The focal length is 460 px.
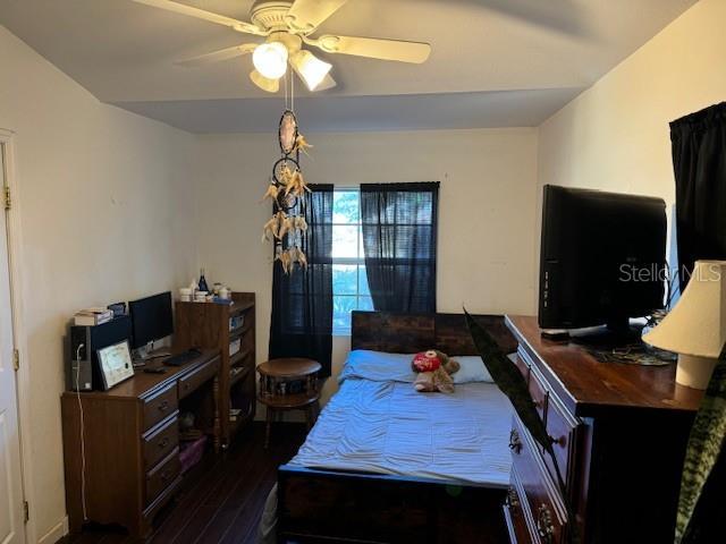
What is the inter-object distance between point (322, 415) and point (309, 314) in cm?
126

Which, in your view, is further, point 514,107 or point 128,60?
point 514,107

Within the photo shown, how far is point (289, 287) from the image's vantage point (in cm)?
392

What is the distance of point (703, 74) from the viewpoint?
1.54 m

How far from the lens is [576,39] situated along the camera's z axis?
204cm

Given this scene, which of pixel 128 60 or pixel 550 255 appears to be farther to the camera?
pixel 128 60

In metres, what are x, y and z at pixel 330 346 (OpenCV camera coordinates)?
(-0.28, 0.64, 3.94)

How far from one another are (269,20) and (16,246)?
1654 millimetres

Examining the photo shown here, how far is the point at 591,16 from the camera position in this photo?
1874 mm

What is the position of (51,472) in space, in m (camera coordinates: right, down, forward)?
(-1.64, 1.05, 2.42)

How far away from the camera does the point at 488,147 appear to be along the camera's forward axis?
12.3 ft

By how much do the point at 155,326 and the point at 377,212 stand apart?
188 centimetres

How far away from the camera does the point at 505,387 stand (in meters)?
0.79

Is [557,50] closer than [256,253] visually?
Yes

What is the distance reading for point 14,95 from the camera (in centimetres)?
217

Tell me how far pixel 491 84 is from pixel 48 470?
121 inches

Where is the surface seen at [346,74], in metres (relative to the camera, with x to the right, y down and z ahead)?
(-0.09, -1.05, 2.43)

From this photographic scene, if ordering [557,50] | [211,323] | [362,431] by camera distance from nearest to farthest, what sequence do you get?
1. [557,50]
2. [362,431]
3. [211,323]

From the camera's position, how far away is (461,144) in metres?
3.74

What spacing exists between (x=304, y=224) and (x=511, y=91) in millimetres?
1365

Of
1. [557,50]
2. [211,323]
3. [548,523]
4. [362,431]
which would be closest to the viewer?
[548,523]

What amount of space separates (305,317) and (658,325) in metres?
3.24

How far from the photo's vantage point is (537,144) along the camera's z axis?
3.67m
